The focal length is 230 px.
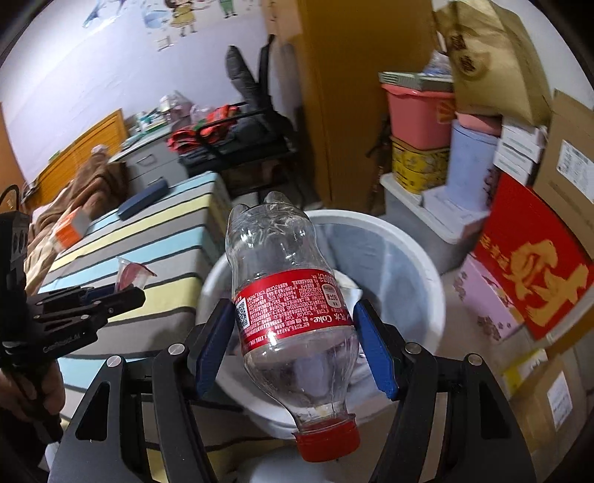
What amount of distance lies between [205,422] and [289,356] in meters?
0.162

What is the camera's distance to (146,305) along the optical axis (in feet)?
0.799

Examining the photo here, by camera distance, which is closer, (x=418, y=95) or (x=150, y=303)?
(x=150, y=303)

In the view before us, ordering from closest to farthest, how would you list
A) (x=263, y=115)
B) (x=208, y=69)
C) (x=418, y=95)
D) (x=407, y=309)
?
(x=407, y=309), (x=418, y=95), (x=263, y=115), (x=208, y=69)

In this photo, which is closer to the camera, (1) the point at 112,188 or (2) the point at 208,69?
(1) the point at 112,188

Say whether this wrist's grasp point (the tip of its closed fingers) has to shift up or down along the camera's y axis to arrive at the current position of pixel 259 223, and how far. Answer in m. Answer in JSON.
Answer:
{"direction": "up", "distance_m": 0.051}

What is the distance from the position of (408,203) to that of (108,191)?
1320 mm

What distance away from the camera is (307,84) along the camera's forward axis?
665mm

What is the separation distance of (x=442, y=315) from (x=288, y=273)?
147 mm

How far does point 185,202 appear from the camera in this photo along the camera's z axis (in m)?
0.412

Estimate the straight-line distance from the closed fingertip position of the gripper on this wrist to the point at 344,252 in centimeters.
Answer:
19.5

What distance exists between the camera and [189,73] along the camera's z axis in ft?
3.368

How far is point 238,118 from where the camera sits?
71.4 centimetres

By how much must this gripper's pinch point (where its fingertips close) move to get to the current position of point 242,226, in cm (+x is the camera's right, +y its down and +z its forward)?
(-3.1, -4.9, 1.2)

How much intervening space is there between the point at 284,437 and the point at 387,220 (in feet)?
3.138

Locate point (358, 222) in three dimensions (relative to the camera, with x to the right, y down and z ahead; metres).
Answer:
(0.083, -0.030, 0.270)

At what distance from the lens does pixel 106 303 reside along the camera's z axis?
0.132 metres

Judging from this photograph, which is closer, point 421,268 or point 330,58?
point 421,268

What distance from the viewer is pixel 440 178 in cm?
66.9

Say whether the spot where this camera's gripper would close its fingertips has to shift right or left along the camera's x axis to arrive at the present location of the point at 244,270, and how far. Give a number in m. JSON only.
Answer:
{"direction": "left", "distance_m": 0.026}

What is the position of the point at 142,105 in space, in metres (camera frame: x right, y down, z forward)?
(-0.978, -0.933, 1.059)

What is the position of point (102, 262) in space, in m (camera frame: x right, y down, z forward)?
(-0.370, 0.030, 0.336)

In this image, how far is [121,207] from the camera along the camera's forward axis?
1.411 ft

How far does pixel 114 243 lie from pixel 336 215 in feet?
1.427

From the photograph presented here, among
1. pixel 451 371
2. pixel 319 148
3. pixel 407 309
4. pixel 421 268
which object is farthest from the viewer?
pixel 319 148

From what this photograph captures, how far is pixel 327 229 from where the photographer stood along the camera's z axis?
294 millimetres

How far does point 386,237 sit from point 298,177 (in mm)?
1011
